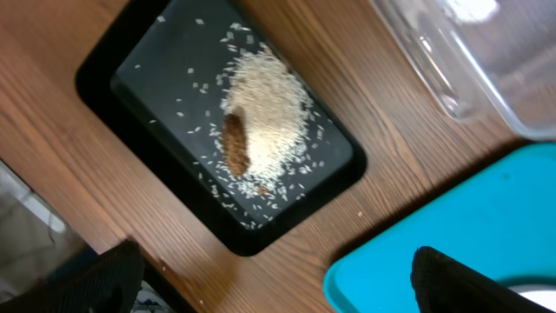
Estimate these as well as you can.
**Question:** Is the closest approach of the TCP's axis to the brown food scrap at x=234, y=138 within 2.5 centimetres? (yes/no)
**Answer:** no

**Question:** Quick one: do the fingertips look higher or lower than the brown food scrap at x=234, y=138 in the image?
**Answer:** lower

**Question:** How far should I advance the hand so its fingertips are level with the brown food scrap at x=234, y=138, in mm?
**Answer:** 204

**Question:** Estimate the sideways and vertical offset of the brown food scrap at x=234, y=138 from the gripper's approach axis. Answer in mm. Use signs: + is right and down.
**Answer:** -46, 40

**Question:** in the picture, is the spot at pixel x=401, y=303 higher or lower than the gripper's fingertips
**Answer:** lower

